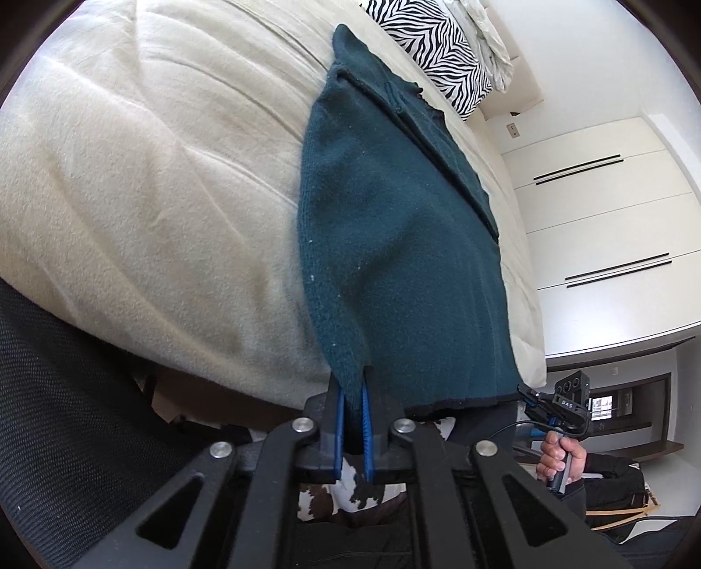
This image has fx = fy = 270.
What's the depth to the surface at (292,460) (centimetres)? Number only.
6.3

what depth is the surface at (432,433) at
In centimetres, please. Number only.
7.4

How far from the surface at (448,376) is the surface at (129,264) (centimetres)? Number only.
25.4

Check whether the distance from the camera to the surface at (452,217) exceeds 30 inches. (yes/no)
no

